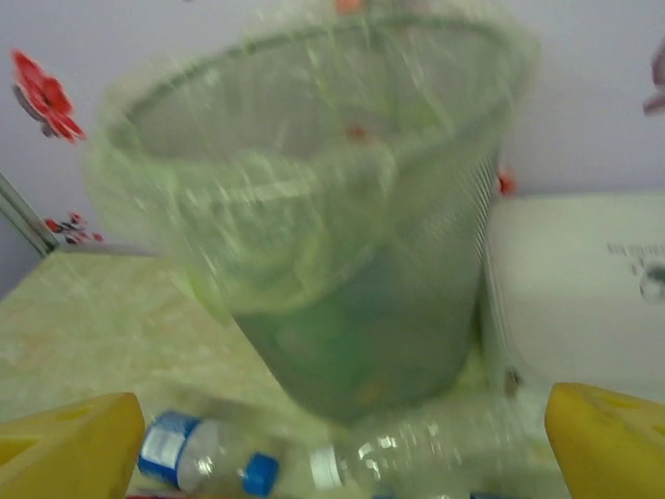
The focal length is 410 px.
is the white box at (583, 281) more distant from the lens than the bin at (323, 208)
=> Yes.
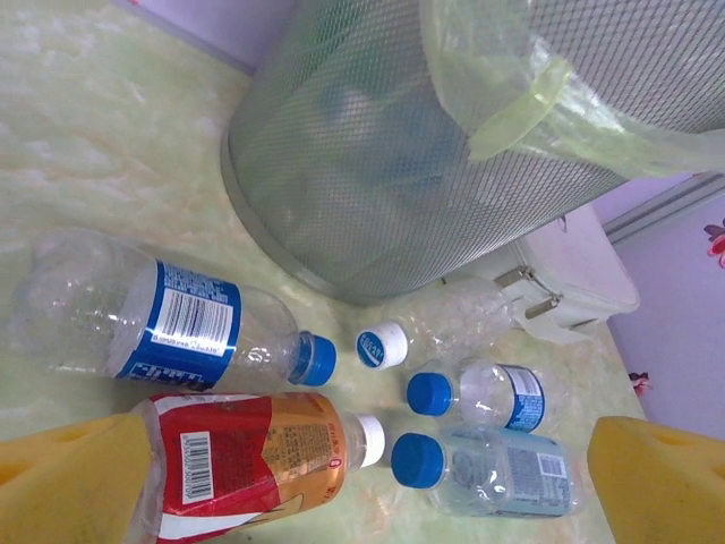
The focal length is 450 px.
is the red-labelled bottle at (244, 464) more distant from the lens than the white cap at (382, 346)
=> No.
